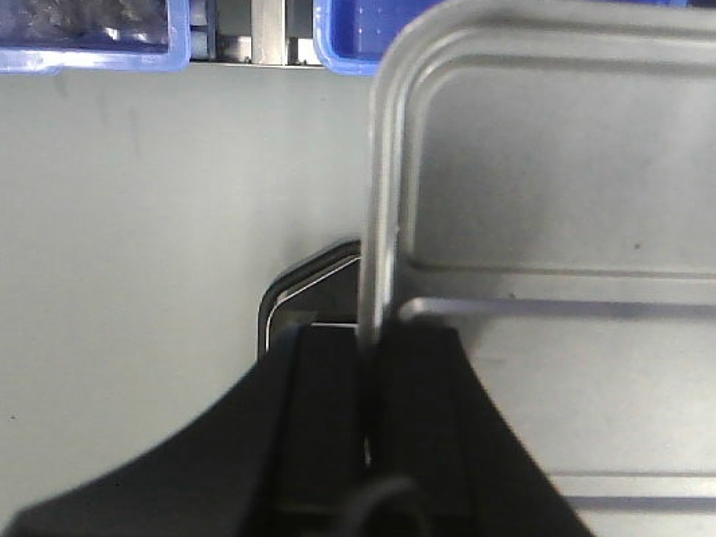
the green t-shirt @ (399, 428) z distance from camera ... not in frame
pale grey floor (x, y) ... (118, 232)
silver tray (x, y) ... (587, 181)
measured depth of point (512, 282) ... 13.3 cm
